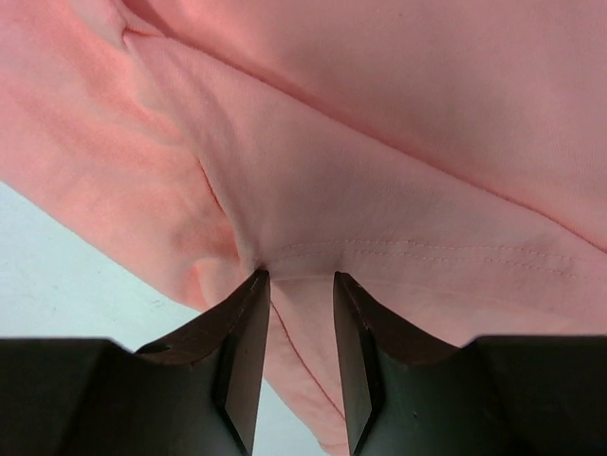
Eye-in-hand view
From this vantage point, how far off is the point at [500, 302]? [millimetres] Around 163 mm
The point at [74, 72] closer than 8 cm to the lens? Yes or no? No
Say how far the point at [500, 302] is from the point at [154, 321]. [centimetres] Around 16.6 cm
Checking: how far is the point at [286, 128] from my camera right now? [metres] Around 0.119 m
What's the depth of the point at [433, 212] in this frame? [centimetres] Around 13.7 cm
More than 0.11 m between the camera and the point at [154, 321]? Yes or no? Yes
